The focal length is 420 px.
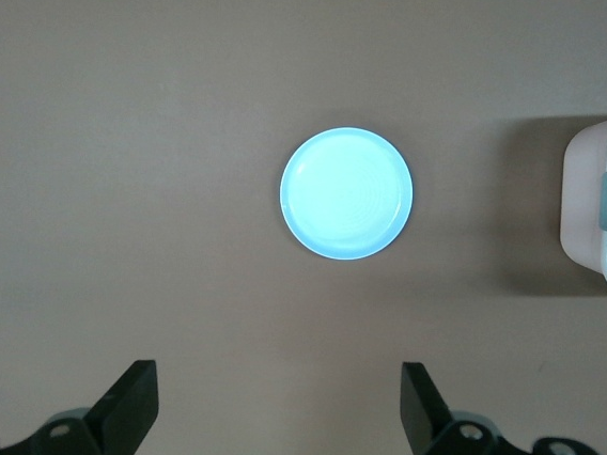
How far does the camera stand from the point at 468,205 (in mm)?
596

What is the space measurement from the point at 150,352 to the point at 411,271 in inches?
16.57

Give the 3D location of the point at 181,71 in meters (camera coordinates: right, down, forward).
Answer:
(-0.175, -0.224, 0.592)

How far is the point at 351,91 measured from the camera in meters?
0.585

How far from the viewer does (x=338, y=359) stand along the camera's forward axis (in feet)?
2.069

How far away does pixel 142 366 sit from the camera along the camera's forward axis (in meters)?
0.146

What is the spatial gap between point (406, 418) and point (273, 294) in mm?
492

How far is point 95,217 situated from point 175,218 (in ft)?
0.404

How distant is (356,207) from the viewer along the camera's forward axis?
59.6 centimetres

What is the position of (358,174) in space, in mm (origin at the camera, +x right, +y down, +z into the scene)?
(78, -75, 590)

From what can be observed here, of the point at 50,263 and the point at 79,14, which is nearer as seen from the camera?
the point at 79,14

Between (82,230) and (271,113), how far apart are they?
1.100ft

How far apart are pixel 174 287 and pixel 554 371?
1.928 ft

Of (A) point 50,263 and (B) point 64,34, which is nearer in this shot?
(B) point 64,34

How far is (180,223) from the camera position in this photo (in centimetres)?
61.7

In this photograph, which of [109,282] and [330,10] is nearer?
[330,10]

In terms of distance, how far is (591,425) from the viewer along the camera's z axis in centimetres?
62.5

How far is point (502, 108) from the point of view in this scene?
0.579m

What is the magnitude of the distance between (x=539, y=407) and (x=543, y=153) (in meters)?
0.384

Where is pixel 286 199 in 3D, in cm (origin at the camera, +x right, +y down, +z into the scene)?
(-2.4, -4.0, 59.4)

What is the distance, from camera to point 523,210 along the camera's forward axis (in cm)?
59.3
